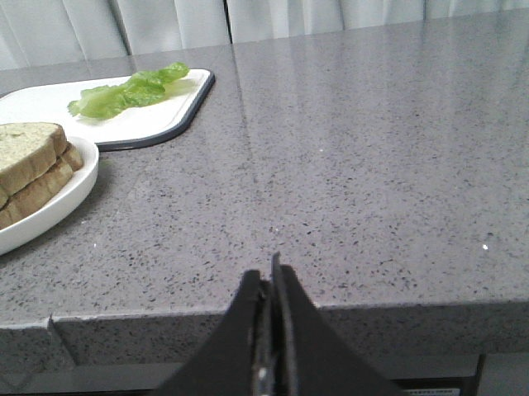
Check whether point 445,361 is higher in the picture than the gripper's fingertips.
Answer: No.
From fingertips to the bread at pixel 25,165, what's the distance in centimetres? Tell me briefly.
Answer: Close to 24.9 cm.
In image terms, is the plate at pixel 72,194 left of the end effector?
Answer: Yes
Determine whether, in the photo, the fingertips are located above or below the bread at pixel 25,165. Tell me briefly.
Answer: The fingertips appear below the bread at pixel 25,165 in the photo.
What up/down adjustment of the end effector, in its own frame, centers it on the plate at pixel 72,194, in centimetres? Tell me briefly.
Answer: It's 3.2 cm down.
